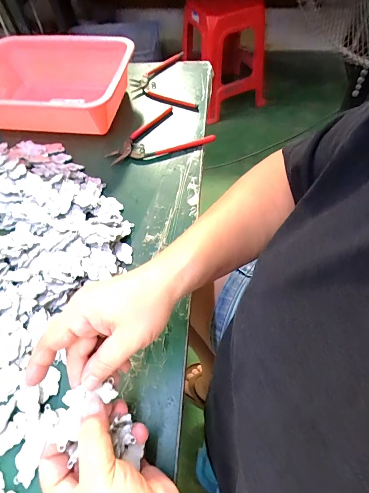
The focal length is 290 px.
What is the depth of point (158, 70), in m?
0.525
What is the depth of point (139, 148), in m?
0.454
